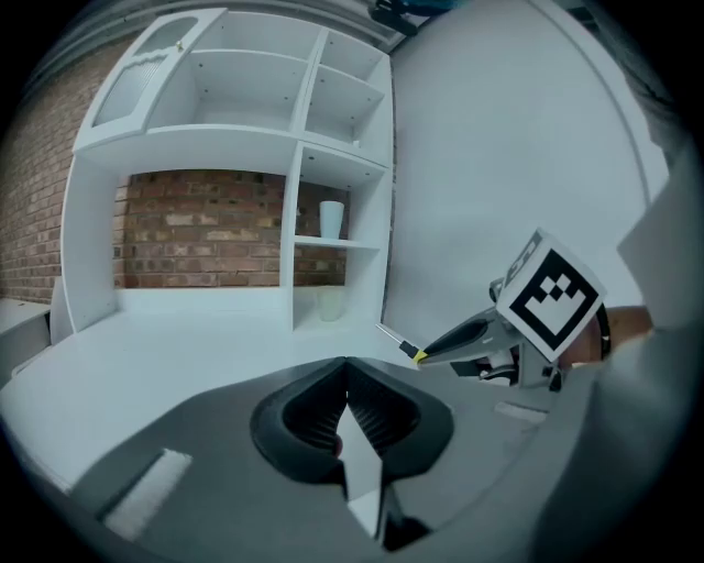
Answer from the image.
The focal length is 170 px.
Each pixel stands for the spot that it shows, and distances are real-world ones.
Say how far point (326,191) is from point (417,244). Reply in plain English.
Estimated: 50.7 cm.
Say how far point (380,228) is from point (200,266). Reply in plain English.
Estimated: 68.5 cm.
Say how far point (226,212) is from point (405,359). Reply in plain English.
Estimated: 77.1 cm.
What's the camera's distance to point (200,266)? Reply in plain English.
51.4 cm.
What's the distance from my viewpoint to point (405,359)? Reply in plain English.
Around 34.9 cm.
